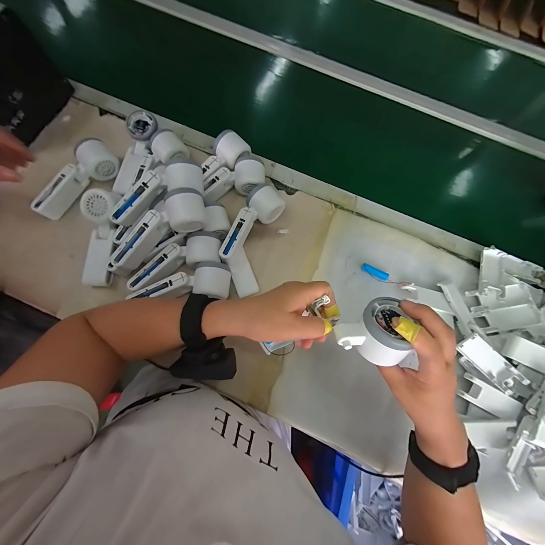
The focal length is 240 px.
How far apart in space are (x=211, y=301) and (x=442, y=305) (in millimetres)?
404

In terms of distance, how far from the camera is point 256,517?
7.98 inches

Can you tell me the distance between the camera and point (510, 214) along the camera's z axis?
56.0cm

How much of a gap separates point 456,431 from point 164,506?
0.951 feet

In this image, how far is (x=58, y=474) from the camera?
162mm

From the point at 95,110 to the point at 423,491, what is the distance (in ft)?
2.757

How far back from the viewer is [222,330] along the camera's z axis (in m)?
0.249

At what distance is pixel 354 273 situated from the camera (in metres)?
0.451

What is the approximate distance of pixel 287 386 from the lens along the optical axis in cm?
39.6

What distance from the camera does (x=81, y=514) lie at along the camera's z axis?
0.488 ft

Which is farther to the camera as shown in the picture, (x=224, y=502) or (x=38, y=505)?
(x=224, y=502)

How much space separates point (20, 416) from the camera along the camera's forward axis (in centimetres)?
16.9

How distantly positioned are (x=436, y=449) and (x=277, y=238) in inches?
14.61

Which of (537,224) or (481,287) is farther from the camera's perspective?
(537,224)

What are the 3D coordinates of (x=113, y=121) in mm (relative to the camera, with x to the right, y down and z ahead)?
(-333, -317, 496)

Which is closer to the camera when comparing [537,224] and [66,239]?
[66,239]

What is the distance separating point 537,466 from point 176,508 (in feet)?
1.699

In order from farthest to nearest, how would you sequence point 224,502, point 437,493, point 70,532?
point 437,493 → point 224,502 → point 70,532

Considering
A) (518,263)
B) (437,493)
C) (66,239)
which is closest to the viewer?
(437,493)

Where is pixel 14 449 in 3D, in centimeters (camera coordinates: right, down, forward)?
(-16.8, 11.5, 15.4)

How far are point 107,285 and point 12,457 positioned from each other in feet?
0.957

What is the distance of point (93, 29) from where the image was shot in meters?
1.072

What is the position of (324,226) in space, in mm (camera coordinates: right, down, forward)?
(102, -91, 469)
